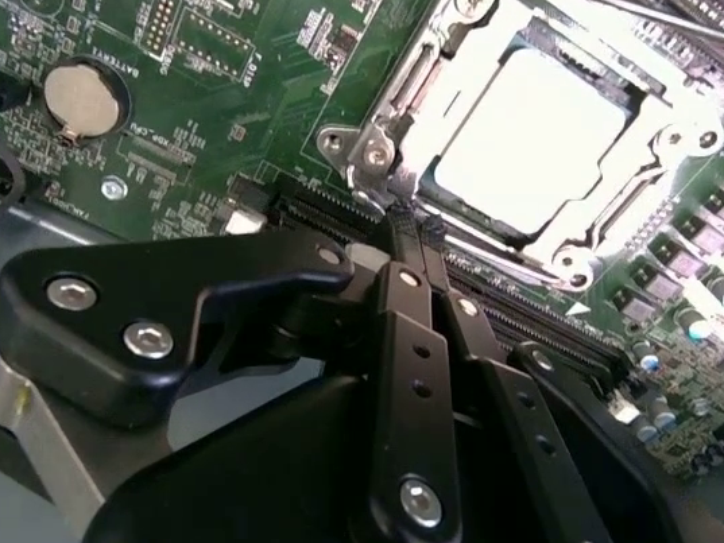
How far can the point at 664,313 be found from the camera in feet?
0.61

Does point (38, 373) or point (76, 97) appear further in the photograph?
point (76, 97)

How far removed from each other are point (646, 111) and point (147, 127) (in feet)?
0.46

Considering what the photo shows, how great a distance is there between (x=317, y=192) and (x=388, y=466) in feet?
0.36

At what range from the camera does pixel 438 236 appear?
0.508 ft

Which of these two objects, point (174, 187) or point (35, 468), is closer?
point (35, 468)

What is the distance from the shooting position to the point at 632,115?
146 mm

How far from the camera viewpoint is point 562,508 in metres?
0.07

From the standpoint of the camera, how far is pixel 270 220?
0.16 metres

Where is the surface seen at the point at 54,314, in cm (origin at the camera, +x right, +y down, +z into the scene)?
(-3.9, 0.6, 6.8)

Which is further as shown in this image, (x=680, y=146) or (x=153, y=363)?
(x=680, y=146)

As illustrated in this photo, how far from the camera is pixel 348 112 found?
0.15m

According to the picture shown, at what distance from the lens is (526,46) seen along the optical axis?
5.41 inches

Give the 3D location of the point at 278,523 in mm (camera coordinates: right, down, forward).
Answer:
(-10, 29, 60)

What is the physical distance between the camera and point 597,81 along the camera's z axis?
0.470 feet

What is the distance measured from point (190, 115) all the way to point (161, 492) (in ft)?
0.40

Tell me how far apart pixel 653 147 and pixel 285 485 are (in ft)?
0.46

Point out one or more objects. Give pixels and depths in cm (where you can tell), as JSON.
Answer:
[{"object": "green board", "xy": [97, 26], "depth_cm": 14.2}, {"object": "thin silver rod", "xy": [651, 15], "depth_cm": 13.7}, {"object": "large window", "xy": [669, 124]}]
